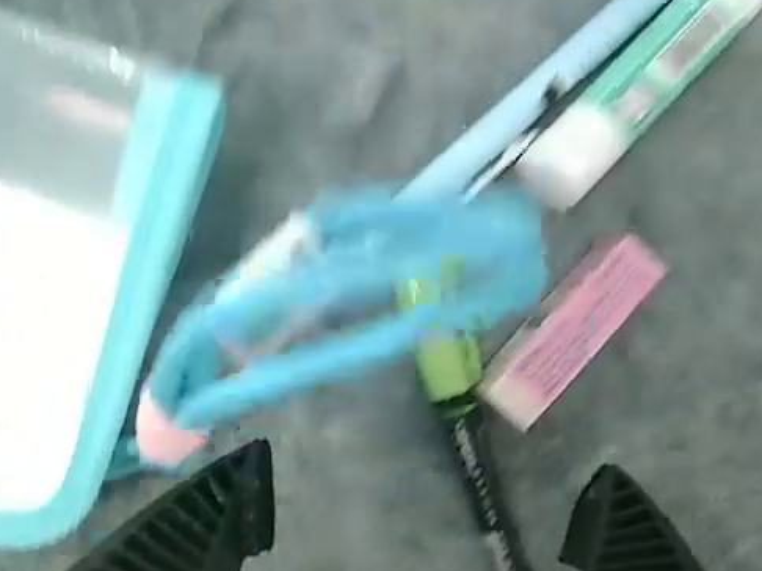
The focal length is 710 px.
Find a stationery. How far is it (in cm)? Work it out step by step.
Location: (574, 328)
Endpoints: (495, 410), (647, 245)
Span in the image = √((647 - 495)² + (410 - 245)²) = 224 px
Real span ≈ 6.0 cm
Depth = focal length · real span / span in the image = 710 · 6.0 / 224 = 19.0 cm
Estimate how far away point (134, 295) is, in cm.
16.0
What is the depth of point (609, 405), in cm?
20.0
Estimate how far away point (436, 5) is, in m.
0.196
